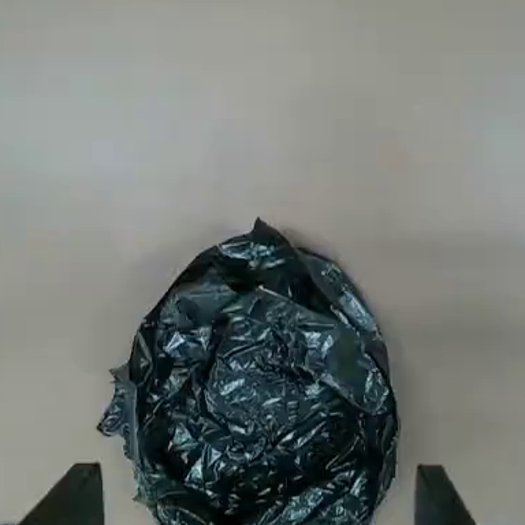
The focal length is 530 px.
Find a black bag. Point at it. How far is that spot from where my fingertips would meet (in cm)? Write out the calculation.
Where the fingertips would meet: pixel (262, 473), depth ≈ 15.6 cm
Black bag: pixel (253, 413), depth ≈ 62.0 cm
Ahead = object depth - fingertip depth = 62.0 - 15.6 = 46.4 cm
Right of the fingertips ≈ -3.5 cm
Down from the fingertips ≈ 8.0 cm
Straight-line distance = √(ahead² + right² + down²) = √(46.4² + (-3.5)² + 8.0²) = 47.2 cm
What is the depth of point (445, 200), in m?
0.582
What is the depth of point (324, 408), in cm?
62.3
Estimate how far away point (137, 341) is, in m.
0.523
